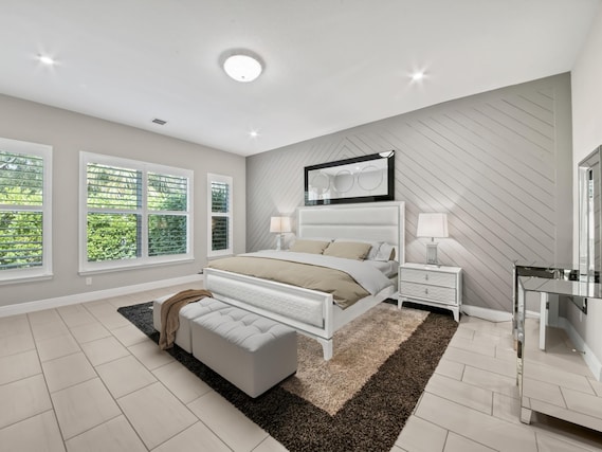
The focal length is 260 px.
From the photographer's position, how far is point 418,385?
193 cm

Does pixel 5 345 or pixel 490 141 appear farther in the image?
pixel 490 141

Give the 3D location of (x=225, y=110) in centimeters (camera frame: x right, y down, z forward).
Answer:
(-108, -164, 363)

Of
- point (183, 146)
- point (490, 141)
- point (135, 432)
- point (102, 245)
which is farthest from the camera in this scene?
point (183, 146)

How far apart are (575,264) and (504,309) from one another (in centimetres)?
84

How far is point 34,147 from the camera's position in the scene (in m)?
3.25

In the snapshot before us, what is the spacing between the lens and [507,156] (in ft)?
10.5

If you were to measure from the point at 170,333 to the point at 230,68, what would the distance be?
2.60 metres

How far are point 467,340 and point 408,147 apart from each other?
2575 mm

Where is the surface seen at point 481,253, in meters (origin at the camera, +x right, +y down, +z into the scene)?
(2.24, 0.34, 3.36)

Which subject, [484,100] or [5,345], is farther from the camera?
[484,100]

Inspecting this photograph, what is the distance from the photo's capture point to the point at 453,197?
354 cm

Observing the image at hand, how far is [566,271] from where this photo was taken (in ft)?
7.92

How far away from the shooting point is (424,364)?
2217mm

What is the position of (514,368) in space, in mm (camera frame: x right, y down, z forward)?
(1703, 1143, 2176)

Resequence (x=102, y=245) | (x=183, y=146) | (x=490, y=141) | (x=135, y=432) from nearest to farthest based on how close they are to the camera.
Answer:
(x=135, y=432), (x=490, y=141), (x=102, y=245), (x=183, y=146)

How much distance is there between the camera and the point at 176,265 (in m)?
4.76

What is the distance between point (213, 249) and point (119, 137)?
2.61 meters

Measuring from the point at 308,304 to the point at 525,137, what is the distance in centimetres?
312

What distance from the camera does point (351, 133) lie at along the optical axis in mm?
4466

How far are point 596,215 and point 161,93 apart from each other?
14.6 ft

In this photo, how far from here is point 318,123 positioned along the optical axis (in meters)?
4.21
